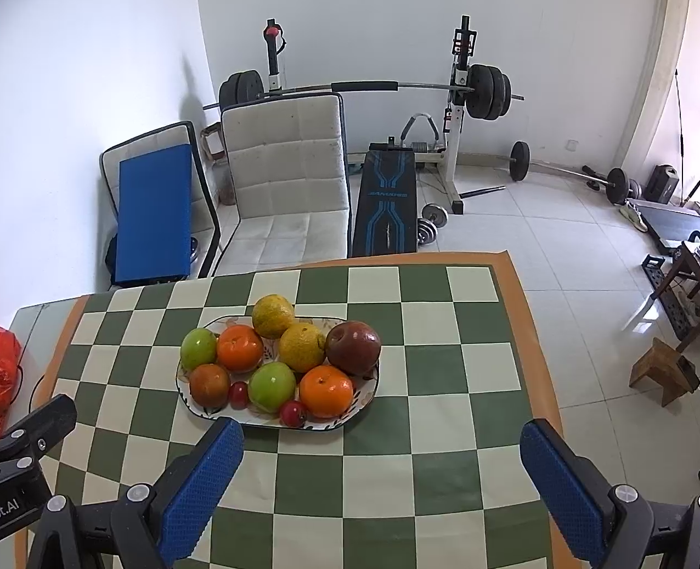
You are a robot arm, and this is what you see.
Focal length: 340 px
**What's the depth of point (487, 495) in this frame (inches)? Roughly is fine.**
About 12 in.

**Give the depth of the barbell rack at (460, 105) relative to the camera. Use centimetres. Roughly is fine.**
It's roughly 165 cm from the lens.

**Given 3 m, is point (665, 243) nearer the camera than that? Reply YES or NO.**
YES

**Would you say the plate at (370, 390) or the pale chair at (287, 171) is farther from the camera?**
The pale chair.

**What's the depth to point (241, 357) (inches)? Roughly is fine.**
16 in.

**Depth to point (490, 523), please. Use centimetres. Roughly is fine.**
About 29 cm.

